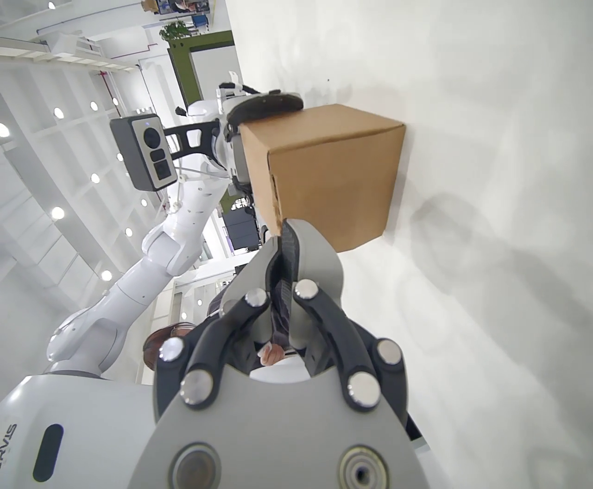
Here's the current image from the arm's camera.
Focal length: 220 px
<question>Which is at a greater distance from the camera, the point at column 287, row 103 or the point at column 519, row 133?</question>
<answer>point at column 287, row 103</answer>
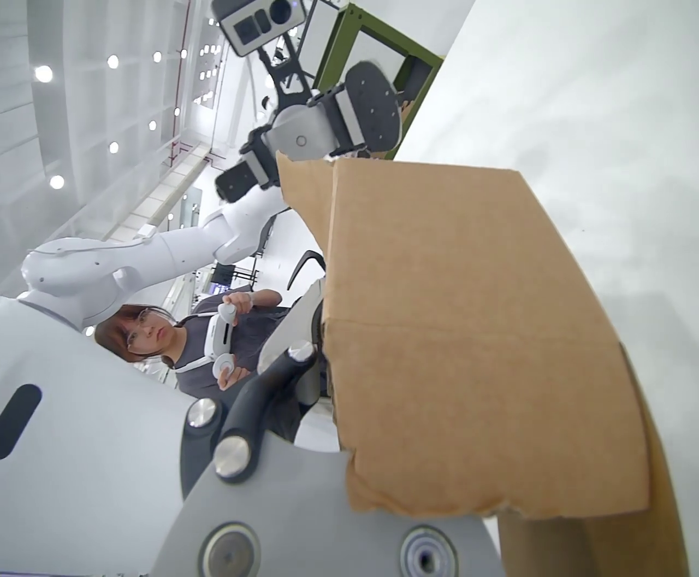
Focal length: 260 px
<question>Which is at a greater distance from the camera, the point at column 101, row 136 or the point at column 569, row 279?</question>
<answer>point at column 101, row 136</answer>
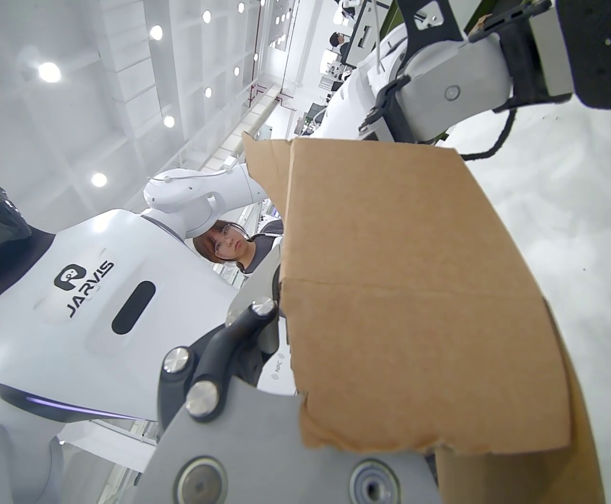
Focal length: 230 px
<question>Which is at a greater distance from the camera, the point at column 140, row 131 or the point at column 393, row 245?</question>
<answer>point at column 140, row 131</answer>
